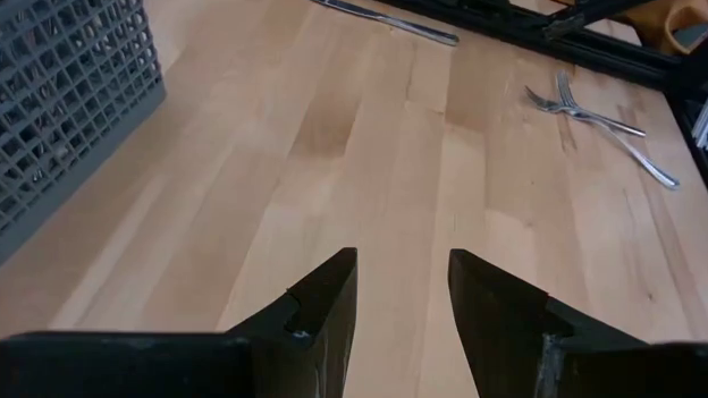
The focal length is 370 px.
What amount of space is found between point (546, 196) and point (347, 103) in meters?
0.22

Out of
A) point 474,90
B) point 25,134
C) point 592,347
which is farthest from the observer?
point 474,90

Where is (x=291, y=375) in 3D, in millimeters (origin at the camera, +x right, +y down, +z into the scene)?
(-9, 25, 51)

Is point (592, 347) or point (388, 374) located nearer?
point (592, 347)

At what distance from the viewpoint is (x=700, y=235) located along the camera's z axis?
37.5cm

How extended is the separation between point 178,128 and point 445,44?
0.34 metres

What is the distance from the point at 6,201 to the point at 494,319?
11.11 inches

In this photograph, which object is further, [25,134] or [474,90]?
[474,90]

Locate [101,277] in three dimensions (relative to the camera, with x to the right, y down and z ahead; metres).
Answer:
(-0.168, 0.052, 0.244)

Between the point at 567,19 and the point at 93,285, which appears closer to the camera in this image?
the point at 93,285

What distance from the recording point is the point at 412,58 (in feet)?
1.47

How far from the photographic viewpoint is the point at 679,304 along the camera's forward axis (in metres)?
0.32

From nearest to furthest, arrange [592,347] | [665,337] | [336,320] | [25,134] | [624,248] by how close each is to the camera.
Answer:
[592,347] → [336,320] → [25,134] → [665,337] → [624,248]

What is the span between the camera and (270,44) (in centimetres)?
41.1

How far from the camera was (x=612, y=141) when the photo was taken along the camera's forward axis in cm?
43.7

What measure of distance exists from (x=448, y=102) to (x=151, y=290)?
0.34 m

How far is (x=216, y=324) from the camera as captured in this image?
24.2 cm

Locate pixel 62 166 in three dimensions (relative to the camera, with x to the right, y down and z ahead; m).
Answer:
(-0.201, -0.023, 0.253)

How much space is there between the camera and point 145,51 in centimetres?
29.1

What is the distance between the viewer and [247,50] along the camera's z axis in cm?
39.7

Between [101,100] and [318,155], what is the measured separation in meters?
0.17

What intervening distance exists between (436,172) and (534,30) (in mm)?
310

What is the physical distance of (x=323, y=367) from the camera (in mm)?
70
